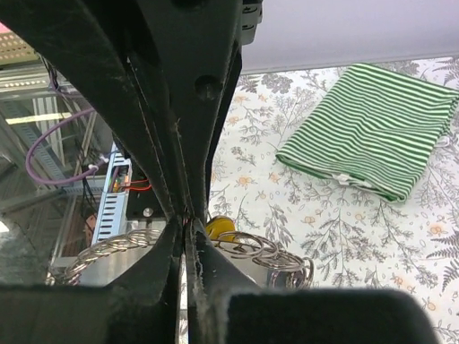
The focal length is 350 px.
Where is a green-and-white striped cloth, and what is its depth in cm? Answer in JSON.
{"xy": [370, 135], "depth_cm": 55.7}
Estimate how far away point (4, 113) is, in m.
0.750
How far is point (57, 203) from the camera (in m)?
0.578
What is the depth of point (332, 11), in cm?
66.7
